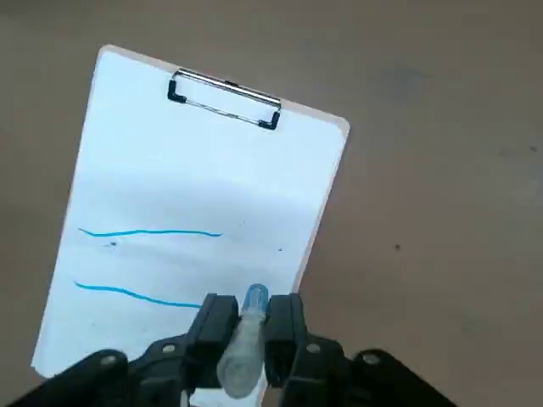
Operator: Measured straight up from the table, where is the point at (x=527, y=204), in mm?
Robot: 0 millimetres
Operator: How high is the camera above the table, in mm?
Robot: 298 millimetres
